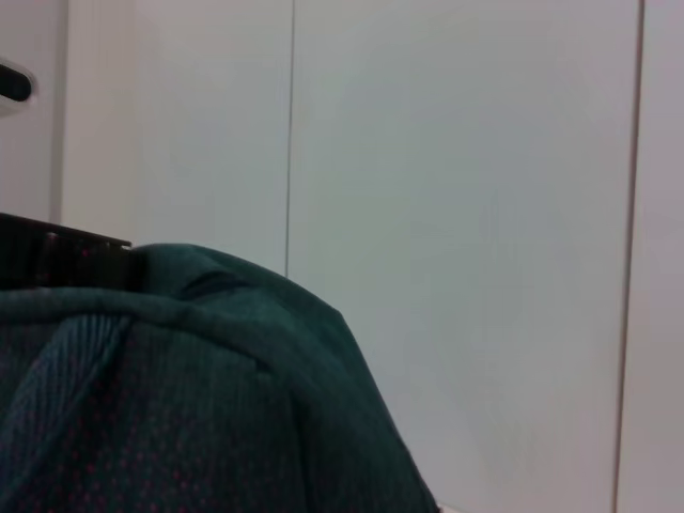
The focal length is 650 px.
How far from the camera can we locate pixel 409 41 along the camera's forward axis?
1.878 ft

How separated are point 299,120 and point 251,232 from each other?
0.146 metres

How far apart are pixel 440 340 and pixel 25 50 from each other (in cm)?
106.2

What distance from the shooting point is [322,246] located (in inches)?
25.95

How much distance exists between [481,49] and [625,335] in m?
0.247

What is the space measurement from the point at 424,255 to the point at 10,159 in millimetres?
984

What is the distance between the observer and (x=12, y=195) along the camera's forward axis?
4.055 ft

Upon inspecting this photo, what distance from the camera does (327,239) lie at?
0.654 meters

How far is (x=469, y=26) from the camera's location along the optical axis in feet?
1.733

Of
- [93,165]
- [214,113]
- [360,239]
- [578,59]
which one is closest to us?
[578,59]

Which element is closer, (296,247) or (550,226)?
(550,226)

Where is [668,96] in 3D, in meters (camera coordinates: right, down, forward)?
(0.206, -0.105, 0.422)

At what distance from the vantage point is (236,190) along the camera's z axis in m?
0.767

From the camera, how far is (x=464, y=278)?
53.4 centimetres

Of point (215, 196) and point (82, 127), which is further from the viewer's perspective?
point (82, 127)

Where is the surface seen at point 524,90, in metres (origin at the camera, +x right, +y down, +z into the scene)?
(0.133, -0.128, 0.494)

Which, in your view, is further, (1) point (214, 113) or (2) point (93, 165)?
(2) point (93, 165)

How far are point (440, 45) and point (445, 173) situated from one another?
10.8 centimetres

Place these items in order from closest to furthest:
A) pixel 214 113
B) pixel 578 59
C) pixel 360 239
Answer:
pixel 578 59 → pixel 360 239 → pixel 214 113

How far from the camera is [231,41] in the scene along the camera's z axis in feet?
2.509

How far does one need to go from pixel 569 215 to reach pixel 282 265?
33.4 cm

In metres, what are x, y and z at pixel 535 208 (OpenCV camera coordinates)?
(0.140, -0.038, 0.488)

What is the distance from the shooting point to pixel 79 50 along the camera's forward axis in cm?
118.0
